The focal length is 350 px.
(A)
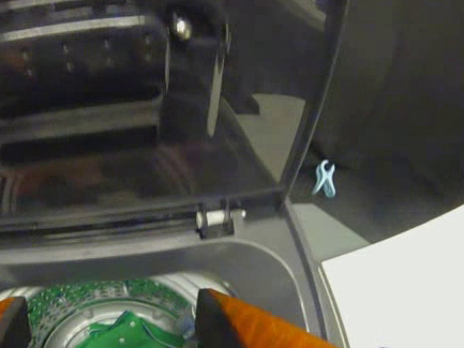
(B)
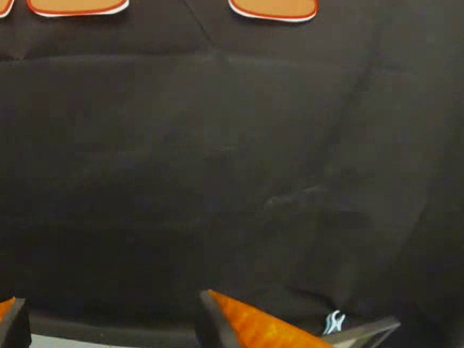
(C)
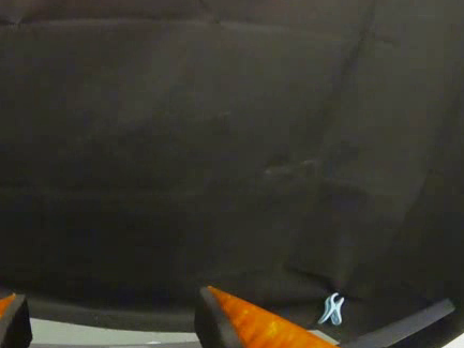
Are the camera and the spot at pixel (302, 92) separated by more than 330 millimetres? yep
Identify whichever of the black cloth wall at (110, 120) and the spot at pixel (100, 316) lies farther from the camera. the spot at pixel (100, 316)
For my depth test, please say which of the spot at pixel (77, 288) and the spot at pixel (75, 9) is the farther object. the spot at pixel (77, 288)
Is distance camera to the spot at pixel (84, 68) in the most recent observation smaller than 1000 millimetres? yep
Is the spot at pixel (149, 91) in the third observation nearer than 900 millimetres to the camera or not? yep
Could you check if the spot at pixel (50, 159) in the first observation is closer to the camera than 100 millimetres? nope
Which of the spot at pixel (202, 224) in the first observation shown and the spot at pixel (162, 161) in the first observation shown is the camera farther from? the spot at pixel (202, 224) in the first observation shown
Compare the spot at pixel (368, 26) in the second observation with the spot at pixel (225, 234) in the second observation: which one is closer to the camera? the spot at pixel (368, 26) in the second observation
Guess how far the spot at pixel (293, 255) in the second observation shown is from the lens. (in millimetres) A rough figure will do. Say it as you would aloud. nine hundred three millimetres
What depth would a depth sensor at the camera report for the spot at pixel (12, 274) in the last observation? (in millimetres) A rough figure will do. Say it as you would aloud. eight hundred four millimetres
